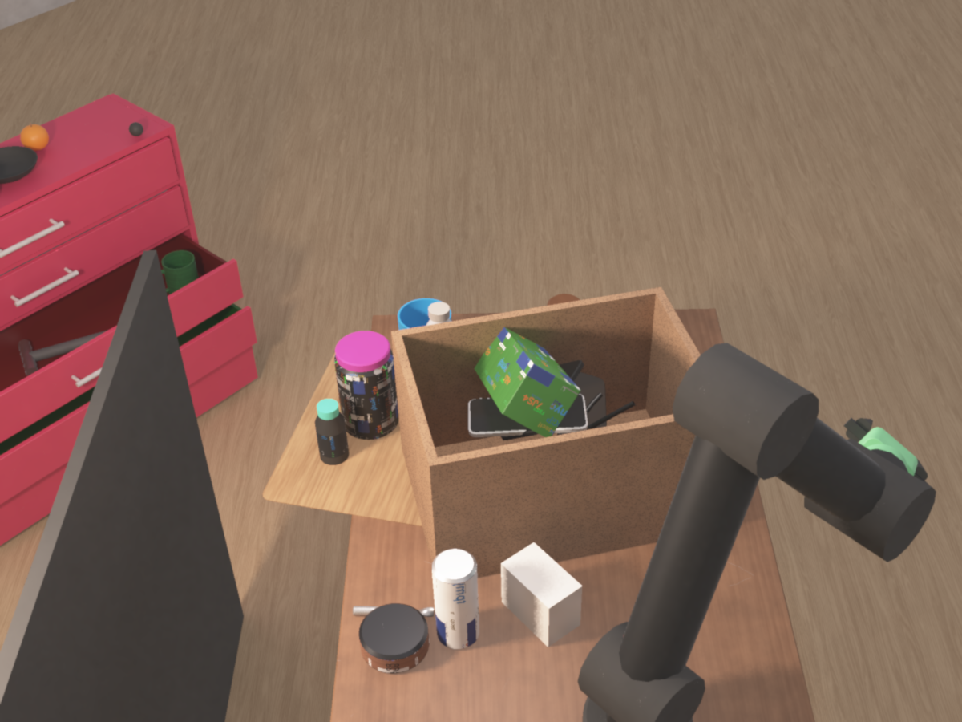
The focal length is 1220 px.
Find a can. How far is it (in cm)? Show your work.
Position in the image: (394, 638)
Endpoints: (359, 638), (428, 638)
Size in pixels = 428 - 359 = 69 px
Actual size ~ 8.4 cm
Depth = focal length * actual size / size in pixels = 1220 * 8.4 / 69 = 148.5 cm
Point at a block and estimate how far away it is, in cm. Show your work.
Position in the image: (541, 594)
Endpoints: (506, 560), (575, 627)
Size in pixels = sqrt((575 - 506)**2 + (627 - 560)**2) = 96 px
Actual size ~ 12.0 cm
Depth = focal length * actual size / size in pixels = 1220 * 12.0 / 96 = 152.5 cm
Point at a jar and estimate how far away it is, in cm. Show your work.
Position in the image: (366, 384)
Endpoints: (361, 331), (371, 438)
Size in pixels = sqrt((371 - 361)**2 + (438 - 331)**2) = 107 px
Actual size ~ 15.9 cm
Depth = focal length * actual size / size in pixels = 1220 * 15.9 / 107 = 181.3 cm
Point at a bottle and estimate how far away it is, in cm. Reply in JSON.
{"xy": [331, 433], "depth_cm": 171.2}
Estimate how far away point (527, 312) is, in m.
1.656
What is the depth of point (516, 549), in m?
1.572
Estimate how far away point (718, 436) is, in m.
1.162
